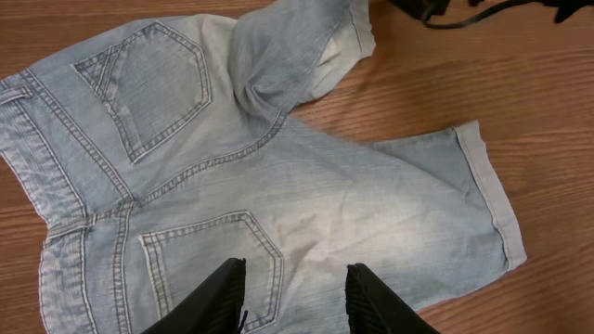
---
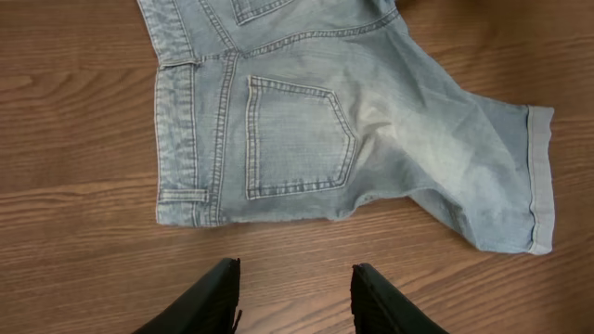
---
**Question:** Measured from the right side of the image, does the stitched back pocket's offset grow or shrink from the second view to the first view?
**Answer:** grow

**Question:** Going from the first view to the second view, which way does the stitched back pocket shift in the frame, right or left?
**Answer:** right

